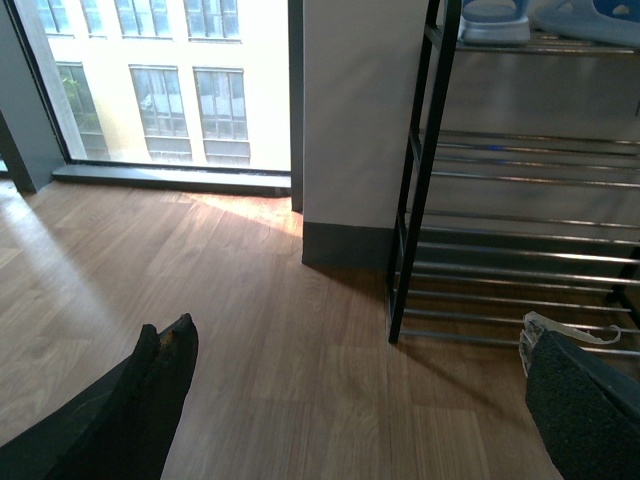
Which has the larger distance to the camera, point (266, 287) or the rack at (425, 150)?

Point (266, 287)

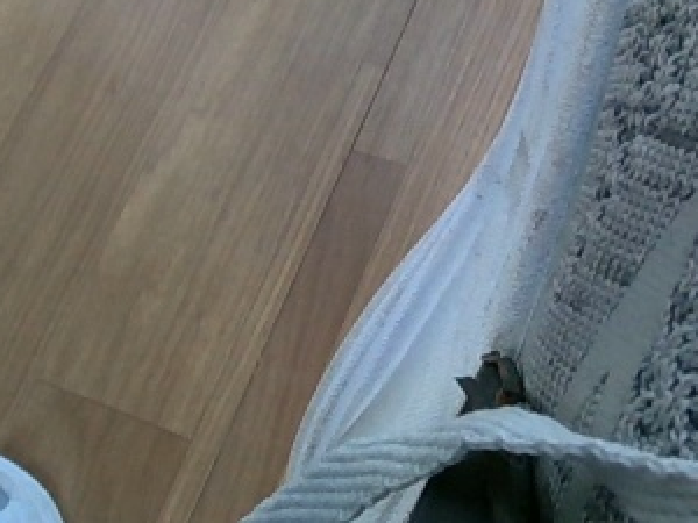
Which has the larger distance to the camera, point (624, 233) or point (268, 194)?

Point (268, 194)

